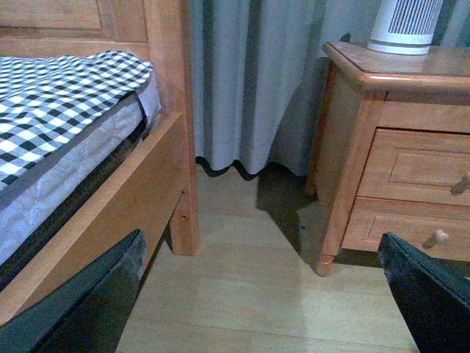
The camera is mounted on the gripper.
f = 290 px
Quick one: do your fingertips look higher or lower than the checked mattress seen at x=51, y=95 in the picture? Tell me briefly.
The fingertips are lower in the picture.

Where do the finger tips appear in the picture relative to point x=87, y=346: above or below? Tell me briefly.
In the picture, the finger tips are above point x=87, y=346.

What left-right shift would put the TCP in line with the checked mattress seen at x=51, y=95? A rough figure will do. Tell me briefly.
Just about 21cm to the left.

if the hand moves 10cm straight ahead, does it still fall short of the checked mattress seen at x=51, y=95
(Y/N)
Y

